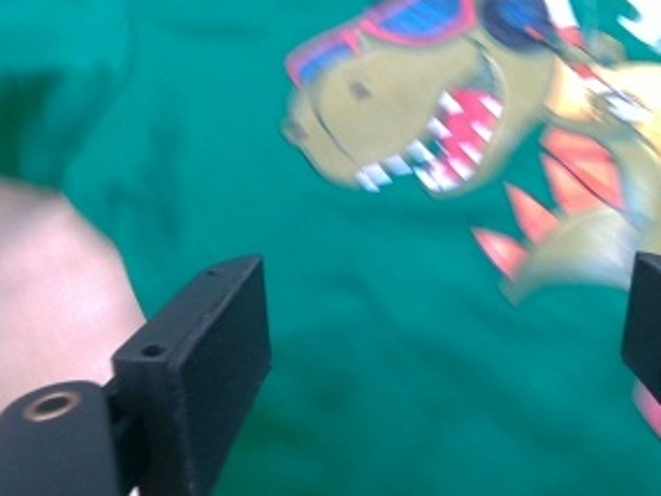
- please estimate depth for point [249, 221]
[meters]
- approximately 0.145 m
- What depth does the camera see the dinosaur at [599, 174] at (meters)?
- approximately 0.144 m
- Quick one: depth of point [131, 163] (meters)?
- approximately 0.158 m
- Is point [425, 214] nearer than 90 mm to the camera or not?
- no
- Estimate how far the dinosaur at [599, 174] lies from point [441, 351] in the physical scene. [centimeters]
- approximately 7.5 cm
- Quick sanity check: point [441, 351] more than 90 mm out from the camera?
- yes
